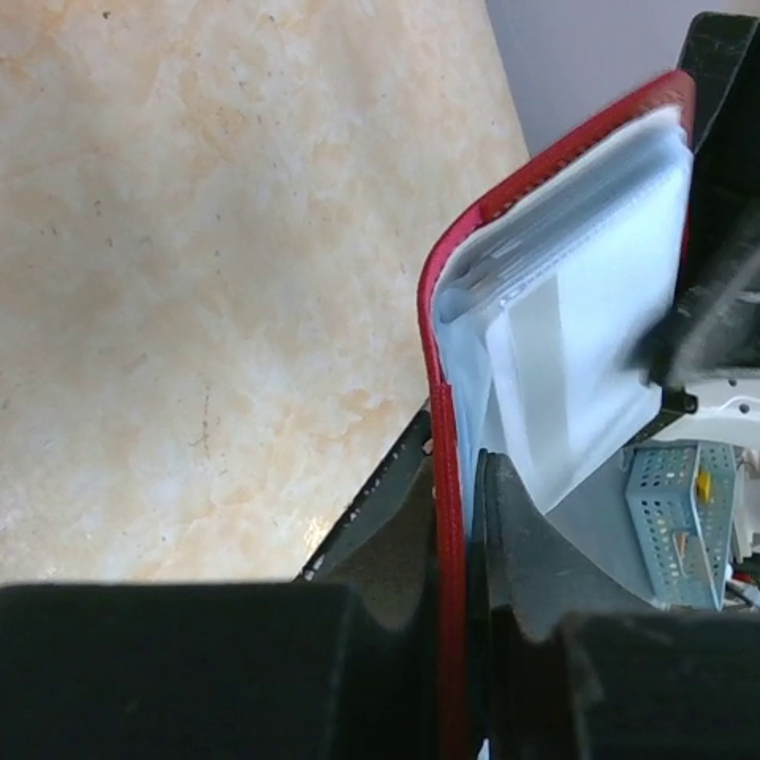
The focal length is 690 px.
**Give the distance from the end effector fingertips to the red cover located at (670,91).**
87 millimetres

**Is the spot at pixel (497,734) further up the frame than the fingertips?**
no

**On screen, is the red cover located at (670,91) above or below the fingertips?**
above

